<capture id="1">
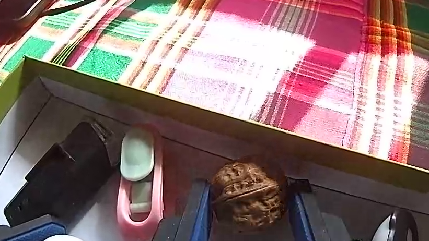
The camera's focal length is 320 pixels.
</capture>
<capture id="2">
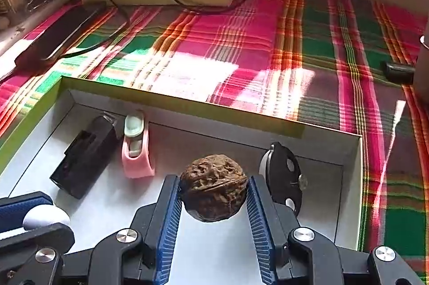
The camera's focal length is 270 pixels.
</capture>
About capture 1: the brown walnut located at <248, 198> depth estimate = 0.108 m
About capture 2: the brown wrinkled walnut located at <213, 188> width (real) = 0.028 m
